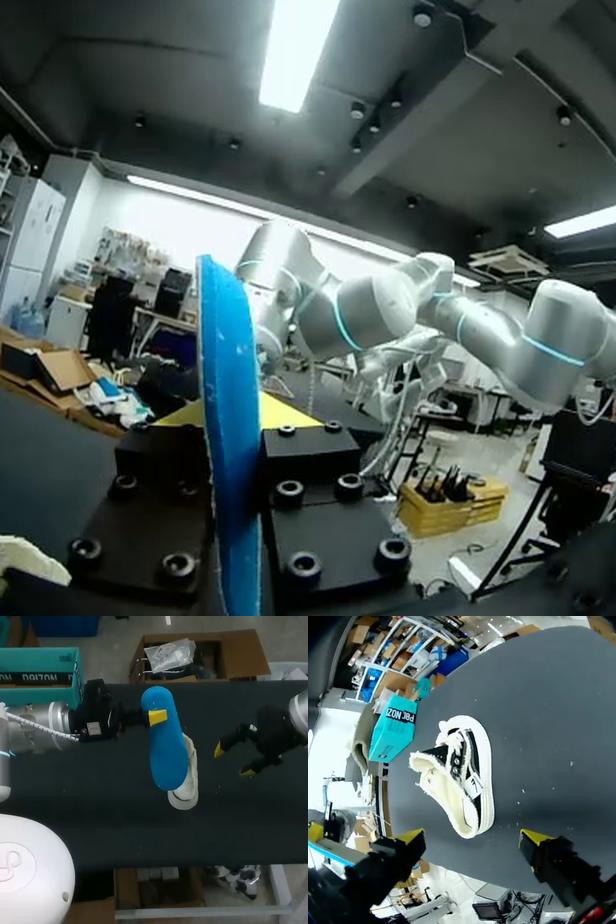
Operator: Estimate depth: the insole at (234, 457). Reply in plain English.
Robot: The depth is 0.08 m.
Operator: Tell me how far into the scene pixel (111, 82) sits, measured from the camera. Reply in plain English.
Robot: It's about 2.86 m away.
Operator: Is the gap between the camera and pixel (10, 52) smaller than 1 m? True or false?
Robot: False
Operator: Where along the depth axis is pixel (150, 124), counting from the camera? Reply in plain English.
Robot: It's roughly 3.81 m from the lens.
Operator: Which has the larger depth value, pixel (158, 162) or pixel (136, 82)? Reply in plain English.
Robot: That's pixel (158, 162).
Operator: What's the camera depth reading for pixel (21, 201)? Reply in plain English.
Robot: Its depth is about 2.62 m.
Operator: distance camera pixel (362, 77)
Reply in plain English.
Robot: It's roughly 2.49 m from the lens.
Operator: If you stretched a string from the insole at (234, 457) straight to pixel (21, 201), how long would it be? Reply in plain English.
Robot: Around 4.21 m, point to point.
